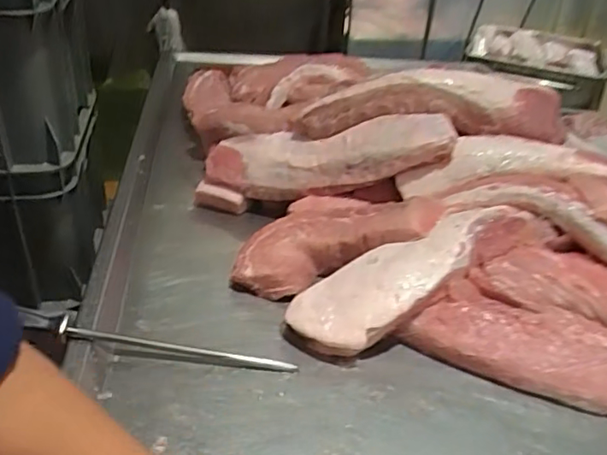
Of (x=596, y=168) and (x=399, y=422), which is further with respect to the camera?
(x=596, y=168)

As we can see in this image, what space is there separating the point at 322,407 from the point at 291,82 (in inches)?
34.54

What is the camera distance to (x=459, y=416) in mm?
701

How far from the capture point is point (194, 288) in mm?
866

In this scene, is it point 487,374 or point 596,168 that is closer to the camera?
point 487,374

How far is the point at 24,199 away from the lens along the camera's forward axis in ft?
2.557

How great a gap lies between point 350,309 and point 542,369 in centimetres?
25.9

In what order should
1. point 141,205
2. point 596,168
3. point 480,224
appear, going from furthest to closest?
point 141,205 → point 596,168 → point 480,224

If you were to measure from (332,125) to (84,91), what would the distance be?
435 mm

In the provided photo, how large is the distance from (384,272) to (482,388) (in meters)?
0.200

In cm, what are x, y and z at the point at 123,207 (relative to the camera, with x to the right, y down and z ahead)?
(-32.2, -3.6, 100.1)

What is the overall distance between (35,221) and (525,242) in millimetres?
718

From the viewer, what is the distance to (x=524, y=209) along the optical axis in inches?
33.94

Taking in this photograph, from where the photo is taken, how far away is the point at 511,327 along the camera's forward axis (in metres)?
0.758

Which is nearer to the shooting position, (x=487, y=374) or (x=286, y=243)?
(x=487, y=374)

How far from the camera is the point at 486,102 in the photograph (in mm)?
1006

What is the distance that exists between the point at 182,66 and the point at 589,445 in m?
1.592

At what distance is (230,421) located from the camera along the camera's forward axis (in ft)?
2.168

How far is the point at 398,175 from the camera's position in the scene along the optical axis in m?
0.972

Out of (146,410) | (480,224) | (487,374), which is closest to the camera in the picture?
(146,410)

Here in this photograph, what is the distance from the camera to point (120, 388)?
686mm

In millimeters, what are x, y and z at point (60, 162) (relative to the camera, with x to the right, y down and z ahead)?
(-337, -91, 776)

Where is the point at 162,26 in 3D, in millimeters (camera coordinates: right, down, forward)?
(-598, -848, 2366)
